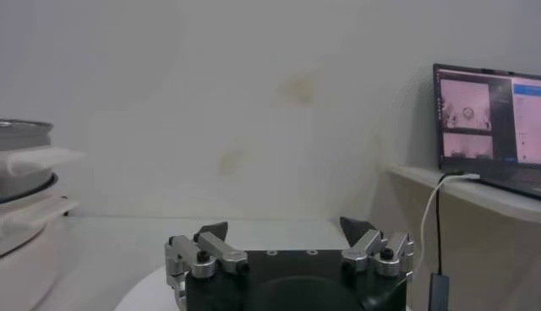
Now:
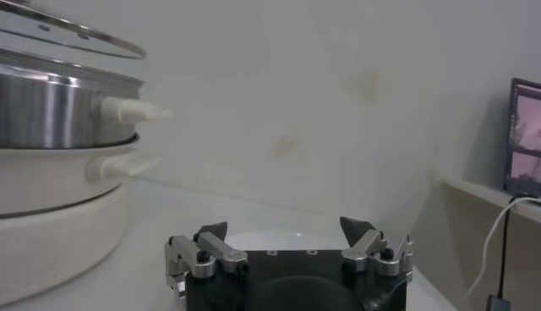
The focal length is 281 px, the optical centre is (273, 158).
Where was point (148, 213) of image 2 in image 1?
[91, 252]
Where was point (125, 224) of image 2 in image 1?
[57, 271]
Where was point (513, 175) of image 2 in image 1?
[446, 154]
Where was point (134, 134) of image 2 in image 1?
[51, 177]
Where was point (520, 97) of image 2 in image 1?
[442, 81]
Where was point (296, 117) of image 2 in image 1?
[236, 130]
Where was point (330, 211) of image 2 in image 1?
[285, 216]
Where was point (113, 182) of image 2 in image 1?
[27, 234]
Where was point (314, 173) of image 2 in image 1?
[264, 182]
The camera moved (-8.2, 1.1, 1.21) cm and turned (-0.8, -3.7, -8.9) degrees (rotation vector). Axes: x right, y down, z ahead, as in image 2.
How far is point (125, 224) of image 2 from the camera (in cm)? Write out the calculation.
Same point in image 1: (57, 271)
Lens distortion: small
Corrected for the turn = (57, 271) rotated by (0.8, 3.7, 8.9) degrees = (72, 230)
Parallax in x = 72 - 125 = -53 px
Pixels from centre = 72 - 273 = -201 px
Depth = (focal length * move right - pixels from centre * move ahead) / parallax = (281 * (-8.2) - (-201) * 1.21) / (-53) = (-2304.2 - (-243.21)) / (-53) = -2060.99 / (-53) = 38.9 cm
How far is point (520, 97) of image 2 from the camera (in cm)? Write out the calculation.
Same point in image 1: (442, 81)
Lens distortion: small
Corrected for the turn = (442, 81) rotated by (0.8, 3.7, 8.9) degrees = (479, 103)
Parallax in x = 479 - 520 = -41 px
Pixels from centre = 479 - 273 = 206 px
Depth = (focal length * move right - pixels from centre * move ahead) / parallax = (281 * (-8.2) - 206 * 1.21) / (-41) = (-2304.2 - 249.26) / (-41) = -2553.46 / (-41) = 62.3 cm
